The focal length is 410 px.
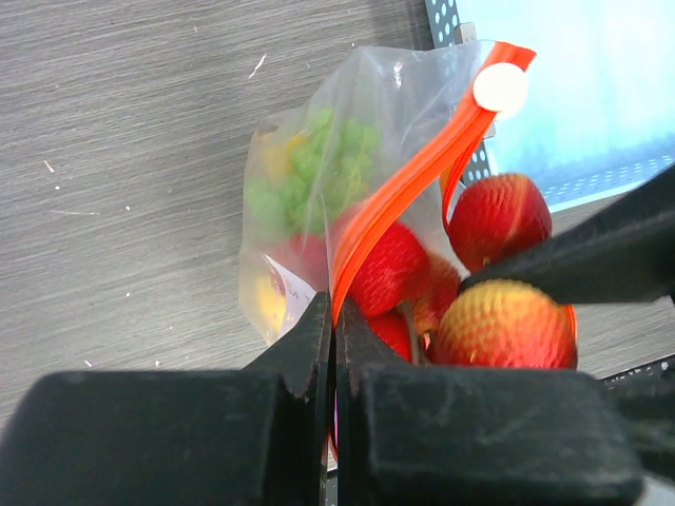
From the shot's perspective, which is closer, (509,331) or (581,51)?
(509,331)

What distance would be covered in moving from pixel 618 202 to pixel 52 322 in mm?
396

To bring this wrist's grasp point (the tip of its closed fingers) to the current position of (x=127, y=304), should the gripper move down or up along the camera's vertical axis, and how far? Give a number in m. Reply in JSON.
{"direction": "down", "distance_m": 0.025}

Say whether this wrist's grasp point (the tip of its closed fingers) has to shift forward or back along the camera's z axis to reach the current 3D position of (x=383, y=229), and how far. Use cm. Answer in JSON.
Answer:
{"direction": "back", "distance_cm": 2.7}

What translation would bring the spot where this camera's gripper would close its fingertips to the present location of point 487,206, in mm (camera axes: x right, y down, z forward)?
(52, -33, -13)

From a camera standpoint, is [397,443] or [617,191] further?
[617,191]

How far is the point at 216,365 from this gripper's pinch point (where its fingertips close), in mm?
255

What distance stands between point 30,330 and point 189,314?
0.129 metres

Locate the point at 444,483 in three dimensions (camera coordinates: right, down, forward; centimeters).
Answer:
(0.8, 1.6, 2.9)

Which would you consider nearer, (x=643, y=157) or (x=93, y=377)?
(x=93, y=377)

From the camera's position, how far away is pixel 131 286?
34.8 cm

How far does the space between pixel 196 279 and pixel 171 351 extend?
67mm

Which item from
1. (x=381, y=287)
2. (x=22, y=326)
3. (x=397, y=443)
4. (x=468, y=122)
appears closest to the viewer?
(x=397, y=443)

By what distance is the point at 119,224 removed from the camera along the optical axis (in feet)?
1.116

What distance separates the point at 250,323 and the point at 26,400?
34.1 centimetres

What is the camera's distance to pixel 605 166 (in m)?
0.397

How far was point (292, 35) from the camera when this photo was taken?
1.125ft

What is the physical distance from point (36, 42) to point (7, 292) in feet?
0.652

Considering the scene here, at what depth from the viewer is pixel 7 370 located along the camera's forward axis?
34.1 centimetres

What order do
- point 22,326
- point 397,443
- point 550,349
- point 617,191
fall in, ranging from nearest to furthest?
point 397,443 → point 550,349 → point 617,191 → point 22,326

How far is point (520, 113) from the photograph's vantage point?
1.237 ft

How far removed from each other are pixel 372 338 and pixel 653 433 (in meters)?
0.093

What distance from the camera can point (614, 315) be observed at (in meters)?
0.422

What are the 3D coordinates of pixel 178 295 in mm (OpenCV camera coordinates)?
(-137, 35, 355)

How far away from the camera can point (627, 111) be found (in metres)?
0.393

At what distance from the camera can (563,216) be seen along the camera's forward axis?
40.0 centimetres

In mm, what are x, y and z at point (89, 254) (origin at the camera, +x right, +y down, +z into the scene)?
(-206, 0, 339)
